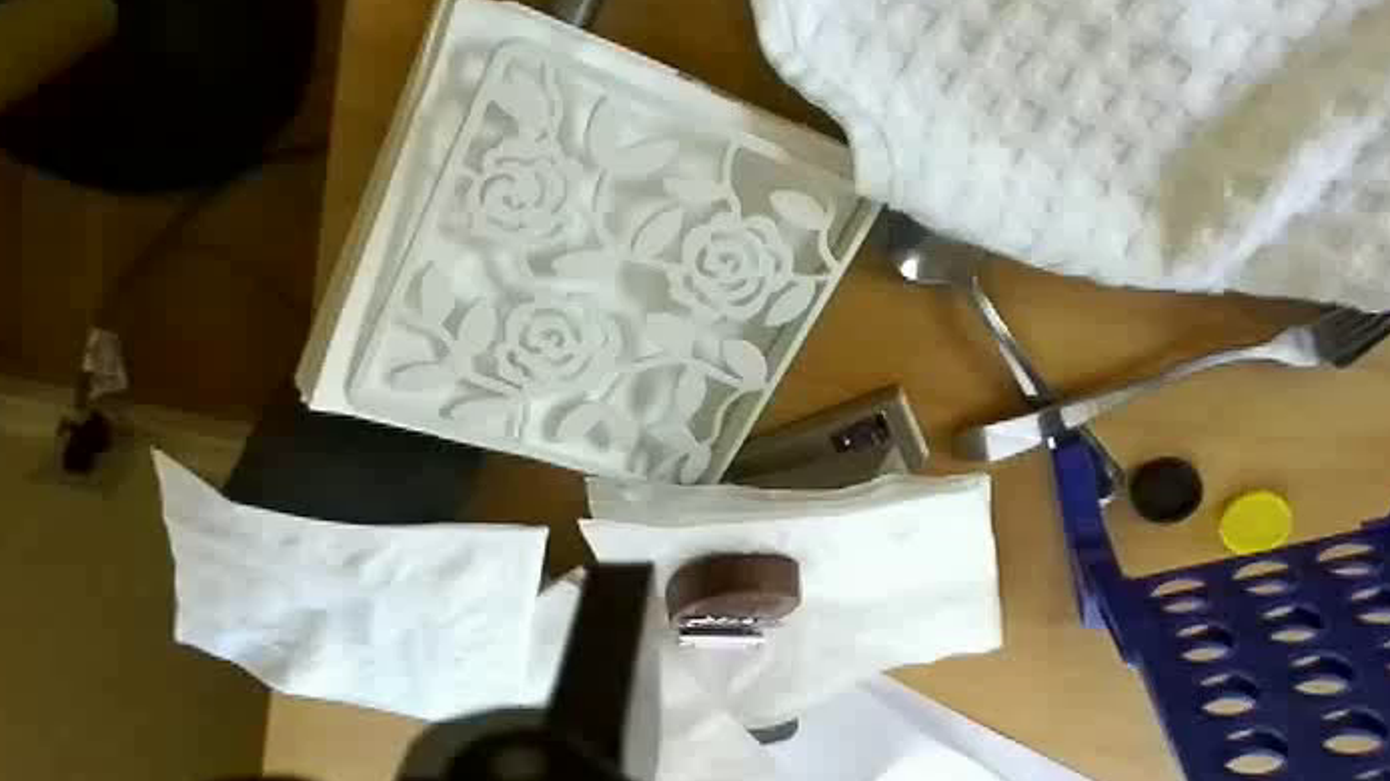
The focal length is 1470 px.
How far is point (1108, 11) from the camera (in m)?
0.545
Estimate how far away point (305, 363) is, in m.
0.558
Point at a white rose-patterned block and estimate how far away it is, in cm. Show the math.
Position in the image: (609, 227)
Endpoints: (370, 189), (798, 347)
Size in pixels = sqrt((798 - 370)**2 + (347 - 189)**2) = 456 px
Real size ~ 17.3 cm
Depth = focal length * real size / size in pixels = 1470 * 17.3 / 456 = 55.8 cm
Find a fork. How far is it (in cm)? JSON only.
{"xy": [1330, 343], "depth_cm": 62.1}
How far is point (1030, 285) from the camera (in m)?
0.622
